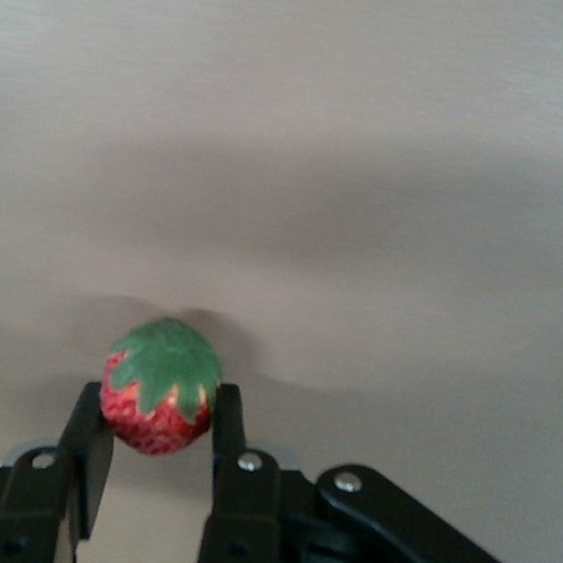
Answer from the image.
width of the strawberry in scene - 0.027 m
